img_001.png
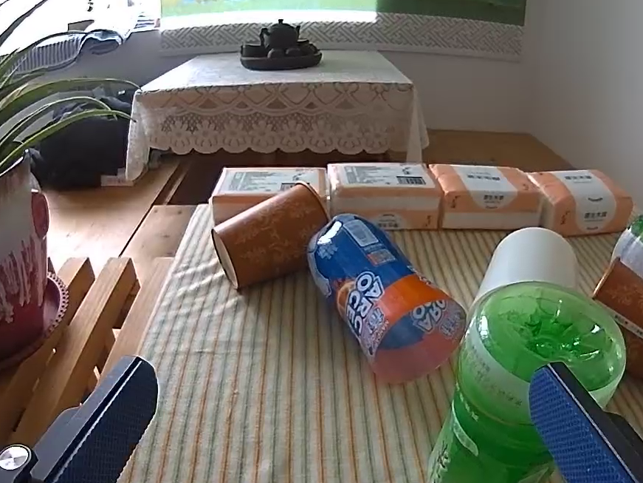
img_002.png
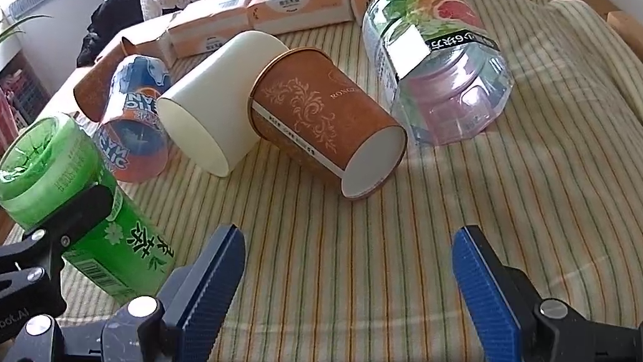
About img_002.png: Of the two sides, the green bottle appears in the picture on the left.
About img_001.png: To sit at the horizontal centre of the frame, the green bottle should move left.
